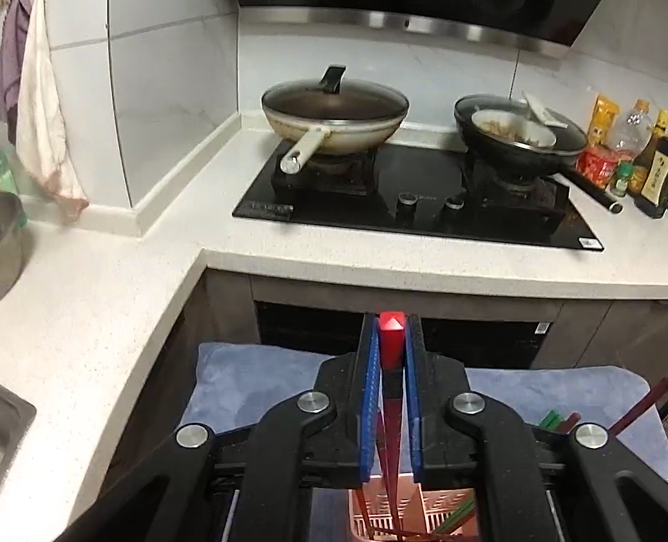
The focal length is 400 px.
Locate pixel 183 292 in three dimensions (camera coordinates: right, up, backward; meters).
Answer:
(-0.242, -0.039, -0.602)

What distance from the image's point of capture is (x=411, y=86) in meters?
0.984

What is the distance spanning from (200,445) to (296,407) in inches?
0.90

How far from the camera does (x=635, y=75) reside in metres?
0.820

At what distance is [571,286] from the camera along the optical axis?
0.620 m

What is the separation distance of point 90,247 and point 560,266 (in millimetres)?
875

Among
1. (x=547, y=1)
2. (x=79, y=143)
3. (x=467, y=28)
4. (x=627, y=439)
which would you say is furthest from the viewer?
(x=467, y=28)

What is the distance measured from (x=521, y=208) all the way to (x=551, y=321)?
10.02 inches

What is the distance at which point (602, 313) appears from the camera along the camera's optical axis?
0.673 metres

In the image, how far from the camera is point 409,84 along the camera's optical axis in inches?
38.57

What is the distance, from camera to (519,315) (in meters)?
0.690

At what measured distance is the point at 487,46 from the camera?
0.875 m

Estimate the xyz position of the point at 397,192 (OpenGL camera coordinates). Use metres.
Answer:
(0.134, 0.167, -0.827)

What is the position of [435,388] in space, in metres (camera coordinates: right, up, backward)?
(0.023, -0.028, -0.087)

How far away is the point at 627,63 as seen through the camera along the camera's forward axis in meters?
0.804

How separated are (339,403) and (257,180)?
802 mm

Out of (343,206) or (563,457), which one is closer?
(563,457)

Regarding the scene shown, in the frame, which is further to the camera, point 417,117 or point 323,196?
point 417,117

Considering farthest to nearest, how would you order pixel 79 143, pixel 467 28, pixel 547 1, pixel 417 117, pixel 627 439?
pixel 417 117, pixel 467 28, pixel 547 1, pixel 79 143, pixel 627 439

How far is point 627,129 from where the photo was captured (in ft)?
2.906

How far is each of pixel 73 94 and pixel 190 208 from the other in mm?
333

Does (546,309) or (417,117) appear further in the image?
(417,117)

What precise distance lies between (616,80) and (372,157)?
0.786 m
